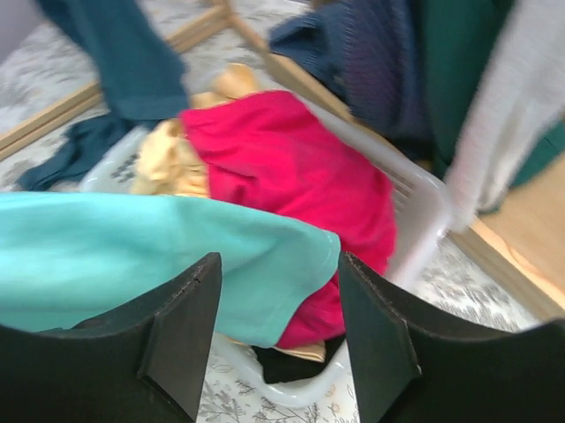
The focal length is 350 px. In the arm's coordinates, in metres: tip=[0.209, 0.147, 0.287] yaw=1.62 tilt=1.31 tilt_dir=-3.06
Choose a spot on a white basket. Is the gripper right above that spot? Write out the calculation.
White basket: pixel (423, 207)
Spot straight below the gripper: (299, 306)
Offset right in the image ≈ 0.124 m
Offset up in the image ≈ 0.113 m
Image right, in the arm's axes = (cos(yaw), sin(yaw)) = (cos(1.62), sin(1.62)) = (-0.049, 0.999)
Image up, in the arm's axes = (-sin(yaw), cos(yaw)) = (-0.999, -0.049)
Move = offset right × image right + offset up × image up = 0.124 × (-0.049, 0.999) + 0.113 × (-0.999, -0.049) = (-0.119, 0.118) m
Goal = tip + move = (0.209, 0.147) + (-0.119, 0.118) = (0.090, 0.265) m
Distance to move = √((-0.119)² + 0.118²) = 0.168 m
Lined up (within 0.02 m)? 0.168 ≥ 0.02, so no
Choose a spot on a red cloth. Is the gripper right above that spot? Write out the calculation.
Red cloth: pixel (282, 150)
Spot straight below the gripper: (299, 306)
Offset right in the image ≈ -0.013 m
Offset up in the image ≈ 0.143 m
Image right, in the arm's axes = (cos(yaw), sin(yaw)) = (cos(1.62), sin(1.62)) = (-0.049, 0.999)
Image up, in the arm's axes = (-sin(yaw), cos(yaw)) = (-0.999, -0.049)
Move = offset right × image right + offset up × image up = -0.013 × (-0.049, 0.999) + 0.143 × (-0.999, -0.049) = (-0.142, -0.020) m
Goal = tip + move = (0.209, 0.147) + (-0.142, -0.020) = (0.067, 0.127) m
Distance to move = √((-0.142)² + (-0.020)²) = 0.143 m
Lined up (within 0.02 m)? 0.143 ≥ 0.02, so no
